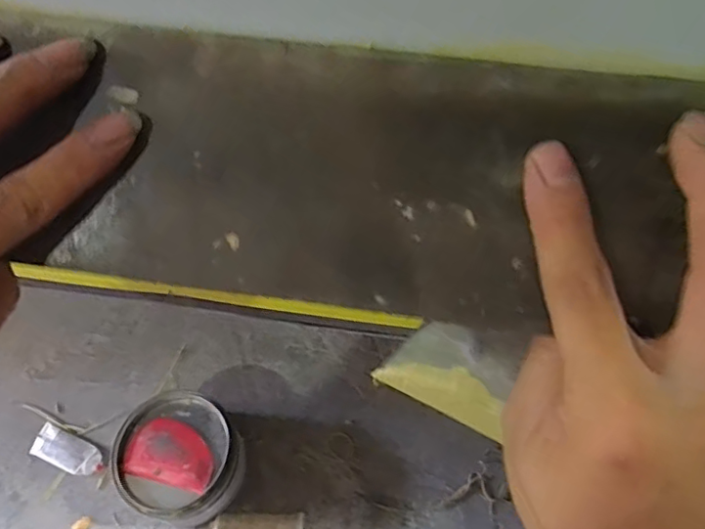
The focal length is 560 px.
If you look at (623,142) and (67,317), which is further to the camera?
(67,317)

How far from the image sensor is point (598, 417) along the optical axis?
0.174 metres

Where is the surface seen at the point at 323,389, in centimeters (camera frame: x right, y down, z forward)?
(-4.4, 18.1, 82.0)

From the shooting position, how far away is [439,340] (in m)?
0.248

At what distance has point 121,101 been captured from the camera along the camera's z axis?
0.193 m

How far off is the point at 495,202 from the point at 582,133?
36mm

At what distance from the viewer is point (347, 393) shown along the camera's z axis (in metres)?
0.811

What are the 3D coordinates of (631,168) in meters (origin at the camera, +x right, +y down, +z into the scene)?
(0.091, -0.032, 0.191)

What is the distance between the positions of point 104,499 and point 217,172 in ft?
2.405

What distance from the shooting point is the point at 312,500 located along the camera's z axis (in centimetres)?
75.9

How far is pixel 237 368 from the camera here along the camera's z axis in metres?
0.839

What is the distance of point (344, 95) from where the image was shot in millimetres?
192

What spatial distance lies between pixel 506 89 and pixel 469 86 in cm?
1.2

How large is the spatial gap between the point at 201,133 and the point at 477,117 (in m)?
0.095

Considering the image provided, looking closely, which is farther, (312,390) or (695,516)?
(312,390)

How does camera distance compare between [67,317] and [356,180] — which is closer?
[356,180]

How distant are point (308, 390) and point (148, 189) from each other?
0.659m

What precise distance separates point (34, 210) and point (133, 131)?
0.042 meters

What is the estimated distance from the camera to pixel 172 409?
0.725 metres

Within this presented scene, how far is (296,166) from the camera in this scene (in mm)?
194

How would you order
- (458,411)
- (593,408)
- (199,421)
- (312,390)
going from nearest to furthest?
(593,408) → (458,411) → (199,421) → (312,390)

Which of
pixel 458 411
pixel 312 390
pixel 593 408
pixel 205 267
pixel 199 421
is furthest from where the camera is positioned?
pixel 312 390

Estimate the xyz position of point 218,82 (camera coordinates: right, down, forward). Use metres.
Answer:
(-0.047, -0.063, 0.192)
